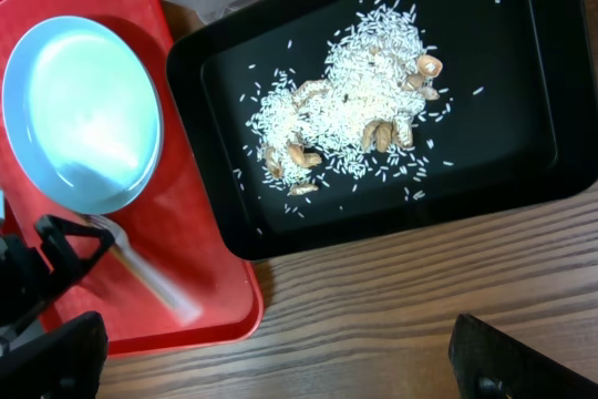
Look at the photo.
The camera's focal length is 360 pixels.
Operator: tool tip to the black tray at pixel (x=518, y=136), distance please
[metres]
Robot: 0.252
Operator: In this picture, how far from the camera is the fork at pixel (x=184, y=306)? [metres]
Robot: 0.383
Operator: do i go right to grab the fork at pixel (x=184, y=306)? Return a boolean.
Robot: false
